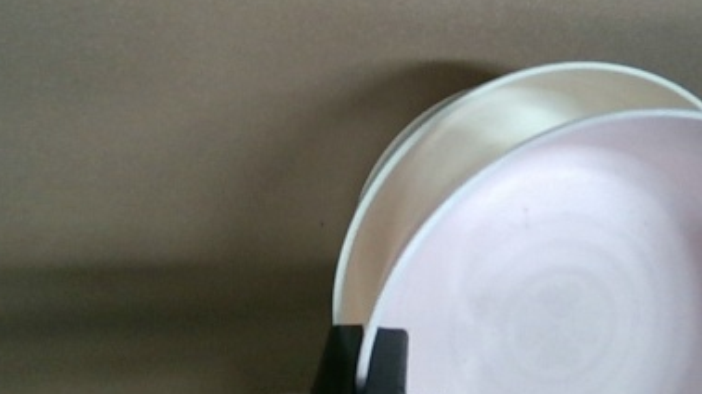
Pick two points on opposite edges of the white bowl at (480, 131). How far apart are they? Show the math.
Real span ≈ 10.2 cm
Edge pixels: (340, 250), (638, 68)
Span in the image = sqrt((638 - 340)^2 + (250 - 68)^2) = 349 px
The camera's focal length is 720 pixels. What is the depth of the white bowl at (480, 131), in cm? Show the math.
Distance = focal length * real span / span in the image = 720 * 10.2 / 349 = 21.0 cm
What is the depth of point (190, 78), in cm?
19.5
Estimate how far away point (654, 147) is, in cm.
16.6
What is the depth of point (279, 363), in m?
0.21
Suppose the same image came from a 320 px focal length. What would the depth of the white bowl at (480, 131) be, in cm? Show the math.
Distance = focal length * real span / span in the image = 320 * 10.2 / 349 = 9.4 cm
